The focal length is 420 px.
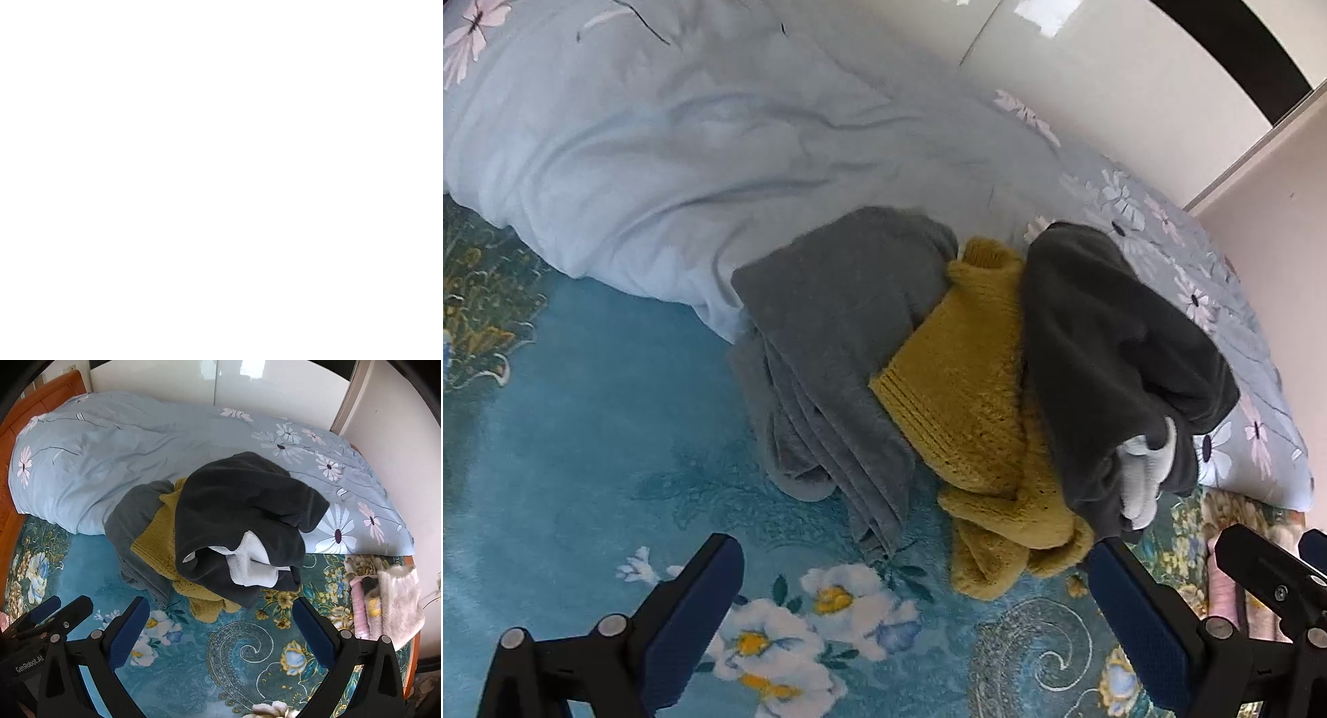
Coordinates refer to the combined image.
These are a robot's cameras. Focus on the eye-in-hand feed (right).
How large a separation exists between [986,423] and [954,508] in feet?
0.215

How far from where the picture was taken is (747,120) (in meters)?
0.355

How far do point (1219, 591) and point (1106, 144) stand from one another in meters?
1.272

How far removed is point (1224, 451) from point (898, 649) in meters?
0.582

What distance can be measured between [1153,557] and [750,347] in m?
0.522

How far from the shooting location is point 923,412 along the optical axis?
0.854ft

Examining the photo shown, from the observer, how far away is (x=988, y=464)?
10.38 inches

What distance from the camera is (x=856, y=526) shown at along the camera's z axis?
0.969 feet

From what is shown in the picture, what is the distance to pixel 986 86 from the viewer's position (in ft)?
2.469

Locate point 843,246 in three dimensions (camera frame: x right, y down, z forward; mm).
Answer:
(-29, -79, 285)

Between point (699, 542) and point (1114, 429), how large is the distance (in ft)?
0.963

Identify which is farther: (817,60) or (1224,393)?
(817,60)

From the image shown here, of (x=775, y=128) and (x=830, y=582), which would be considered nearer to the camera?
(x=830, y=582)

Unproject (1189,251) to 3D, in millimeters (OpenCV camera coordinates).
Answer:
(828, -326, 903)

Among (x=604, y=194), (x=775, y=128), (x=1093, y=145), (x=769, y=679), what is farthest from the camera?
(x=1093, y=145)

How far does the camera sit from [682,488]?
0.275 m

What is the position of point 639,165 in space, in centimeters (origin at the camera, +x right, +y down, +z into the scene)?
(-22.1, -18.1, 29.8)

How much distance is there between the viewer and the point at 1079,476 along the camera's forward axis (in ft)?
0.700

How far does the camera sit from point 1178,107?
0.893m

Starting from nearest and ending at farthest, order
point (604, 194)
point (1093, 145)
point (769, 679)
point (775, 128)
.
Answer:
point (769, 679) < point (604, 194) < point (775, 128) < point (1093, 145)

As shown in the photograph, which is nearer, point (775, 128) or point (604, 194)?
point (604, 194)

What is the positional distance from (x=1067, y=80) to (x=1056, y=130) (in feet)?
1.020

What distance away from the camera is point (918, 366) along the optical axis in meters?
0.270
